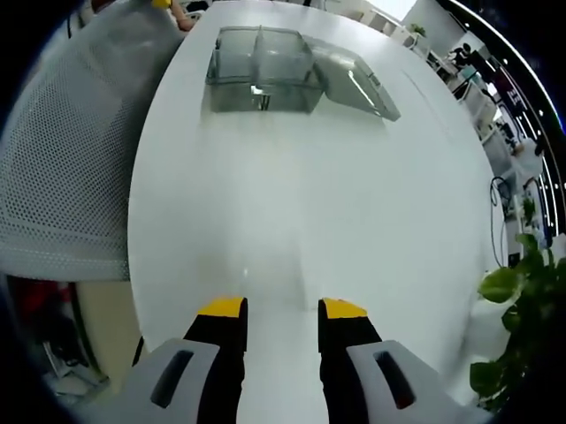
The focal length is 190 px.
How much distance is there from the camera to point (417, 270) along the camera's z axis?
173 millimetres

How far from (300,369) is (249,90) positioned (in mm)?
253

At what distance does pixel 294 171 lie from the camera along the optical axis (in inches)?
6.52

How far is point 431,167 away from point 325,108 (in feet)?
0.649

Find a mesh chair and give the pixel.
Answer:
(80,150)

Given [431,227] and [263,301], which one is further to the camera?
[431,227]

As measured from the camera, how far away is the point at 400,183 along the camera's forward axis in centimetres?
19.6

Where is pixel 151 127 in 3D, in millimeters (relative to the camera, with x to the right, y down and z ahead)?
(-141, -94, 146)

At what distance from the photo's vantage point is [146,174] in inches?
5.33

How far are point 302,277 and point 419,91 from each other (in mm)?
551

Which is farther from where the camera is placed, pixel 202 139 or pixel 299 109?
pixel 299 109

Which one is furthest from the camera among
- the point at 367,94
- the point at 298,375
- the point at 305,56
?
the point at 367,94

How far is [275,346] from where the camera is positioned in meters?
0.126

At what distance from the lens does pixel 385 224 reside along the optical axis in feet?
0.575

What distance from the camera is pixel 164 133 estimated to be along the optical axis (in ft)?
0.485

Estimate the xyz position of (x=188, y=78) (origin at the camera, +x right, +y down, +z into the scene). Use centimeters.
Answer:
(-12.4, -18.0, 17.1)

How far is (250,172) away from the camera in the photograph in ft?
0.514

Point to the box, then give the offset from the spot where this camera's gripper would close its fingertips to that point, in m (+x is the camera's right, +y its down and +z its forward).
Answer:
[266,66], offset (-0.023, -0.226, 0.031)

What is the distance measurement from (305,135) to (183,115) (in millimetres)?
133
